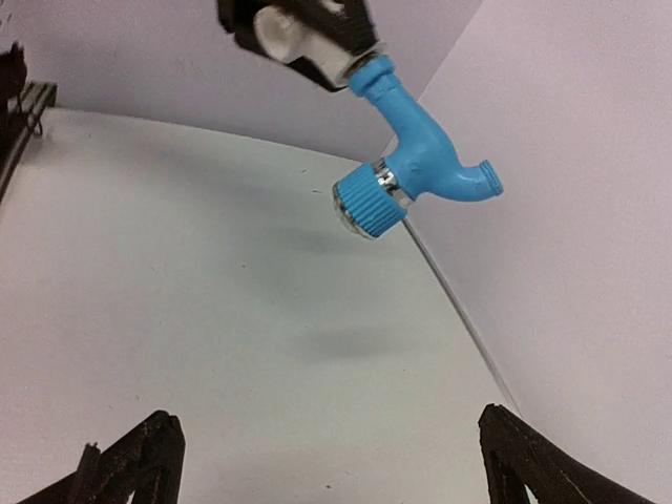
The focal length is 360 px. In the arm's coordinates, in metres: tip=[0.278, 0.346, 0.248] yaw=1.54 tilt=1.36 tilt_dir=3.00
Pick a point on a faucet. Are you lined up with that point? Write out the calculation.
Faucet: at (420, 168)
Spot straight below the gripper: below the picture
Offset right in the picture ≈ 0.030 m
Offset up in the picture ≈ 0.120 m
Picture right, in the arm's axes = (cos(yaw), sin(yaw)) = (cos(1.54), sin(1.54)) = (0.031, 1.000)
Picture up, in the arm's axes = (-sin(yaw), cos(yaw)) = (-1.000, 0.031)
Move = offset right × picture right + offset up × picture up = 0.030 × (0.031, 1.000) + 0.120 × (-1.000, 0.031) = (-0.119, 0.034) m
Goal = tip + move = (0.278, 0.346) + (-0.119, 0.034) = (0.159, 0.380) m
Length of the move = √((-0.119)² + 0.034²) = 0.124 m
Lined up (within 0.02 m)? 0.124 ≥ 0.02, so no
